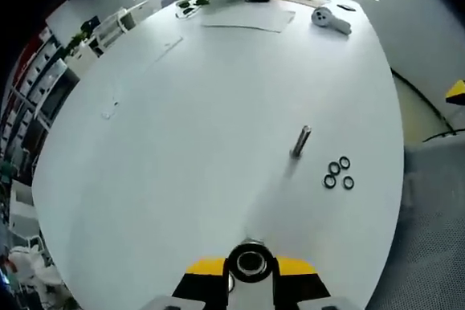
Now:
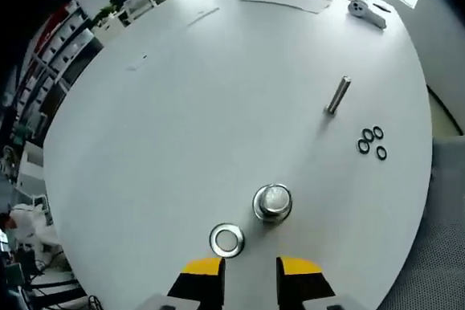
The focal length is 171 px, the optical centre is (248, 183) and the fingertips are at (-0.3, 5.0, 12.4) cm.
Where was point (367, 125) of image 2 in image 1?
[333, 158]
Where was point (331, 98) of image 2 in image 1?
[295, 144]
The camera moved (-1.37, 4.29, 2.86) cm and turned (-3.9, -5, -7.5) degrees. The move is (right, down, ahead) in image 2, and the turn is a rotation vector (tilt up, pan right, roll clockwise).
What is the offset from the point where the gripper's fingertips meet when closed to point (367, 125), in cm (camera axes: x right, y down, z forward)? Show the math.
In image 1: (333, 158)
Lens distortion: too large to triangulate
Depth by eye: about 17.5 cm
Right of the camera: about 15.6 cm
Down from the camera: about -7.6 cm
From the fingertips = (right, down, depth) - fingertips = (15.6, -7.6, 17.5) - (-0.3, 5.0, 12.4) = (15.9, -12.6, 5.1) cm
Between the fingers? no
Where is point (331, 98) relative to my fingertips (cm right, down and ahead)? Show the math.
In image 1: (295, 144)
Lens distortion: too large to triangulate
Depth by eye: about 18.6 cm
Right of the camera: about 10.9 cm
Down from the camera: about -11.2 cm
From the fingertips = (right, down, depth) - fingertips = (10.9, -11.2, 18.6) - (-0.3, 5.0, 12.4) = (11.2, -16.2, 6.2) cm
Between the fingers? no
